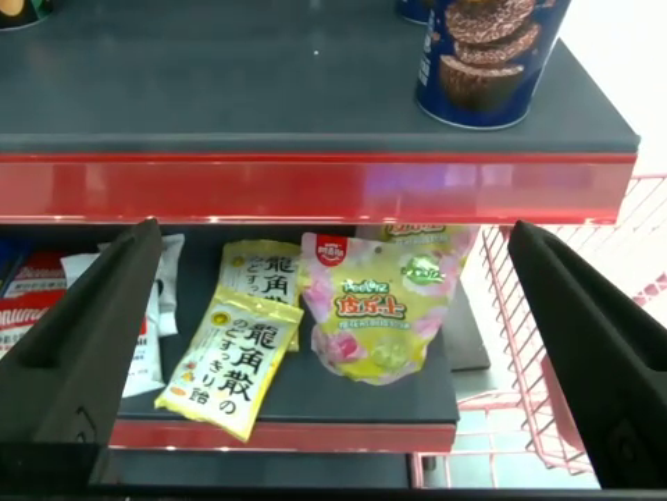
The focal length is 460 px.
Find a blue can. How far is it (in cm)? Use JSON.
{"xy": [488, 56], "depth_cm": 21.8}
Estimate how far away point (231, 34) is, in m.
0.342
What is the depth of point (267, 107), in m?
0.264
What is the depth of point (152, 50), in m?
0.323
